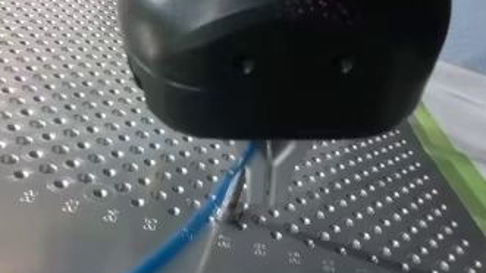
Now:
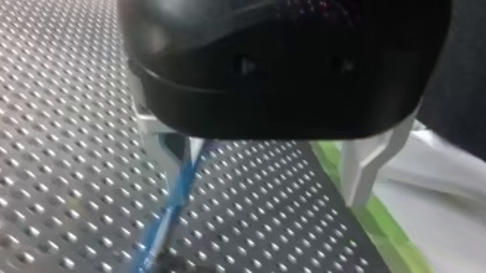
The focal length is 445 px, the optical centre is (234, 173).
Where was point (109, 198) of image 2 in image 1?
[187, 154]
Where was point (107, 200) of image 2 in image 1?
[186, 155]
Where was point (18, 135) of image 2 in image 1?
[109, 94]
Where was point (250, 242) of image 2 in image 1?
[331, 208]
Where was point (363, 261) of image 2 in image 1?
[464, 243]
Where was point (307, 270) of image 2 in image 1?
[395, 243]
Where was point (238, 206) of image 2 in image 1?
[321, 174]
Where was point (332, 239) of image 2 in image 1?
[429, 217]
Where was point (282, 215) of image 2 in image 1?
[371, 187]
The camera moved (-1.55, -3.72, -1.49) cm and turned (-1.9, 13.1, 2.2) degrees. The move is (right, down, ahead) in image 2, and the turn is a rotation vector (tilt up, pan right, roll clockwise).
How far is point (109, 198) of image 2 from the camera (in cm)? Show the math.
Same point in image 1: (187, 154)
Lens distortion: small
Corrected for the turn = (187, 154) rotated by (1.9, -13.1, -2.2) degrees = (78, 142)
Shift in y = 142 − 198 = -56 px
Pixels from centre = 142 − 173 = -31 px
Depth = (focal length × move down − pixels from centre × move ahead) ÷ shift = (445 × (-3.72) − (-31) × (-1.49)) ÷ (-56) = (-1655.4 − 46.19) ÷ (-56) = -1701.59 ÷ (-56) = 30.4 cm
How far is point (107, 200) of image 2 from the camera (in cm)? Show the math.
Same point in image 1: (186, 155)
Lens distortion: small
Corrected for the turn = (186, 155) rotated by (1.9, -13.1, -2.2) degrees = (77, 143)
Shift in y = 143 − 200 = -57 px
Pixels from centre = 143 − 173 = -30 px
Depth = (focal length × move down − pixels from centre × move ahead) ÷ shift = (445 × (-3.72) − (-30) × (-1.49)) ÷ (-57) = (-1655.4 − 44.7) ÷ (-57) = -1700.1 ÷ (-57) = 29.8 cm
